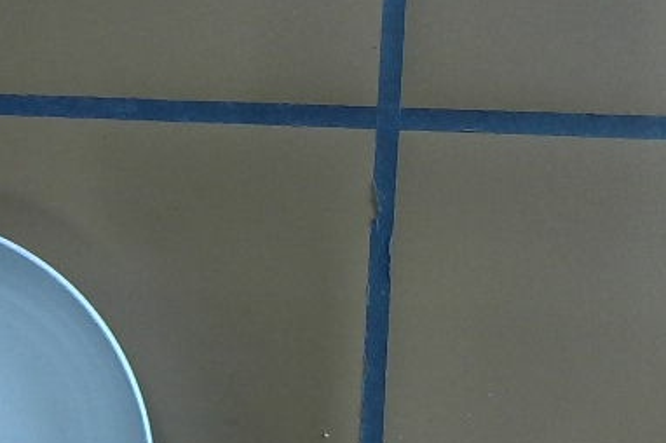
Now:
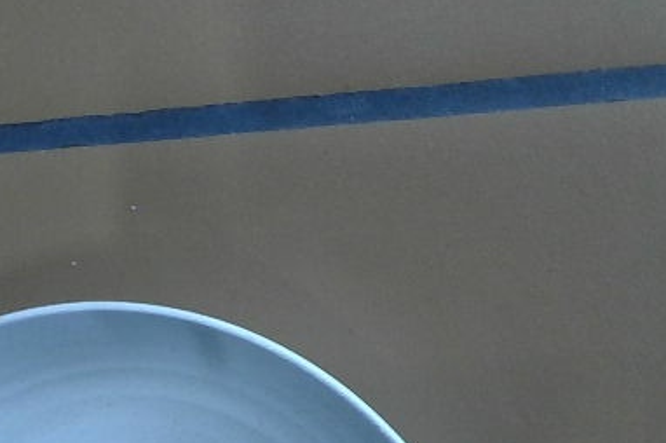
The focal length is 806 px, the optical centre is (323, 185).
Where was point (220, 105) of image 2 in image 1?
[38, 96]
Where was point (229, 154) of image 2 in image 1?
[40, 130]
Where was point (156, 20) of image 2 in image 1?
[2, 32]
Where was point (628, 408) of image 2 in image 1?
[275, 330]
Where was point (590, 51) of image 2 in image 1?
[283, 91]
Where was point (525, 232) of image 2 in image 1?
[225, 206]
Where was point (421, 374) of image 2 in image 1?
[147, 292]
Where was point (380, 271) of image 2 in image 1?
[129, 221]
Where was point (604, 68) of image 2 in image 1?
[290, 103]
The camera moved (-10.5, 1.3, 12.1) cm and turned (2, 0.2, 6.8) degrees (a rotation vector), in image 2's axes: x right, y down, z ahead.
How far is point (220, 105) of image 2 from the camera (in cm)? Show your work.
Same point in image 1: (38, 96)
Lens distortion: small
Without the rotation = (38, 96) rotated by (-2, -0.2, -6.8) degrees = (29, 159)
Parallax in x = 29 − 220 = -191 px
Pixels from centre = 29 − 323 = -294 px
Depth = (focal length × move right − pixels from centre × move ahead) / parallax = (806 × (-10.5) − (-294) × 12.1) / (-191) = (-8463 − (-3557.4)) / (-191) = -4905.6 / (-191) = 25.7 cm
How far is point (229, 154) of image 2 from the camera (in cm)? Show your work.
Same point in image 1: (40, 130)
Lens distortion: small
Without the rotation = (40, 130) rotated by (-2, -0.2, -6.8) degrees = (34, 192)
Parallax in x = 34 − 229 = -195 px
Pixels from centre = 34 − 323 = -289 px
Depth = (focal length × move right − pixels from centre × move ahead) / parallax = (806 × (-10.5) − (-289) × 12.1) / (-195) = (-8463 − (-3496.9)) / (-195) = -4966.1 / (-195) = 25.5 cm
